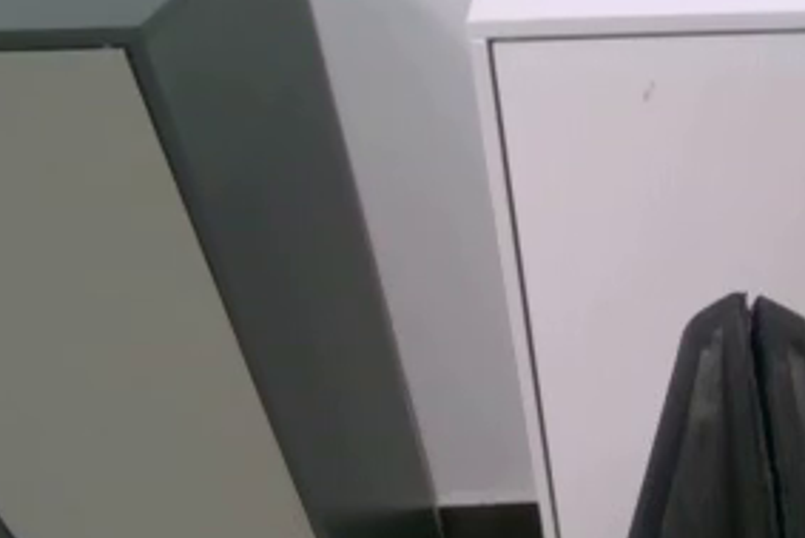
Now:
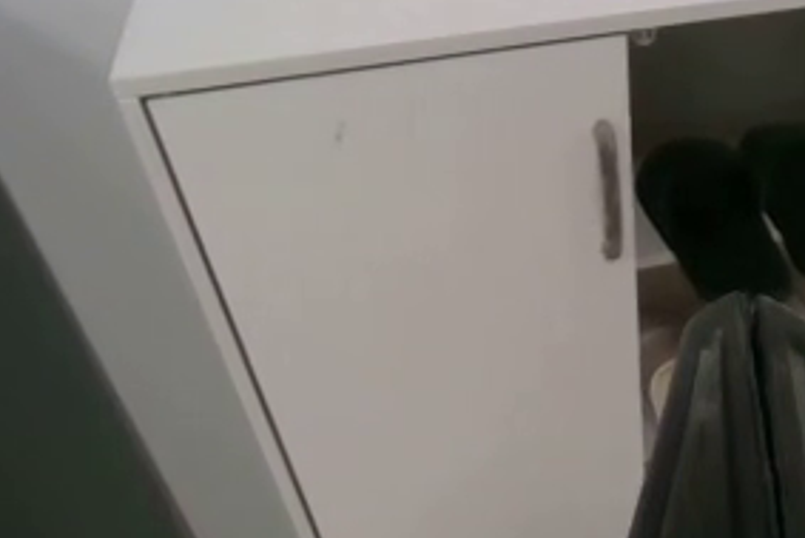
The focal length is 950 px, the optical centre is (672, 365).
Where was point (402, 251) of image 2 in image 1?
[681, 212]
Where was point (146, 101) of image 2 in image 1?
[492, 43]
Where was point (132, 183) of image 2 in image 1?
[439, 122]
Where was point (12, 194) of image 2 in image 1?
[341, 120]
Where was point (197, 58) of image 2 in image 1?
[542, 10]
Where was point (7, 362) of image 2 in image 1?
[317, 264]
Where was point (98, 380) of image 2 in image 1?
[377, 294]
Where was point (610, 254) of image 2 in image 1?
out of view
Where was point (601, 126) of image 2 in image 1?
out of view
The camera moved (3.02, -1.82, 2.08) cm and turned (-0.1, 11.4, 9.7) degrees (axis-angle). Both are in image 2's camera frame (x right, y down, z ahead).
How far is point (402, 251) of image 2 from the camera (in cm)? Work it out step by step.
Match in image 1: (681, 212)
Lens distortion: small
Without the rotation = (681, 212) rotated by (0.1, -11.4, -9.7) degrees = (464, 224)
Disparity in x = 464 - 402 = 62 px
Pixels from centre = 464 - 672 = -208 px
Depth = (focal length * move right - pixels from centre * move ahead) / disparity = (950 * 3.02 - (-208) * 2.08) / 62 = (2869 - (-432.64)) / 62 = 3301.64 / 62 = 53.3 cm
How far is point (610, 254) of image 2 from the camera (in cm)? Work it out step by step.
Match in image 1: out of view, so can't triangulate
Depth ≈ 57.0 cm
